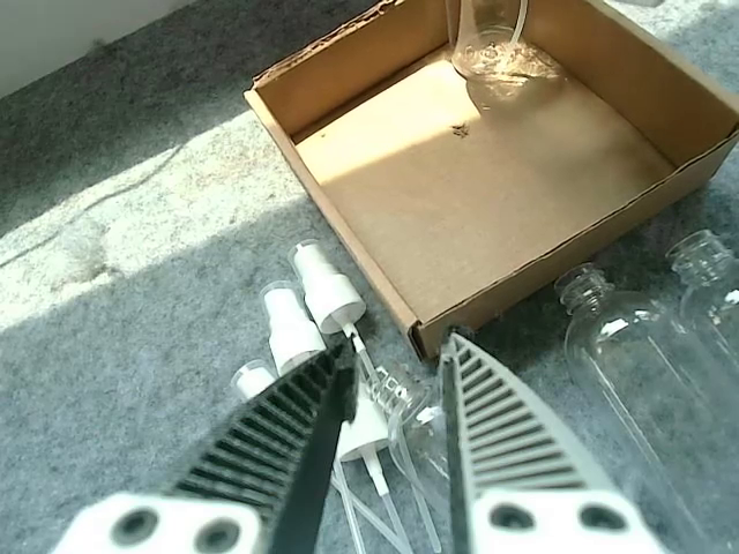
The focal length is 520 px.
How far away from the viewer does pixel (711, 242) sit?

196 mm

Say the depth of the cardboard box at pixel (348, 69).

278 mm

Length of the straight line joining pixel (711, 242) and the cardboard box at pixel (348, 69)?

189 mm

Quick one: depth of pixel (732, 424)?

189 mm

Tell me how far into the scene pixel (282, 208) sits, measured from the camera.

271 mm

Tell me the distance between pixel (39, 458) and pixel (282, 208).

164 mm

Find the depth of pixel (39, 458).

243 mm

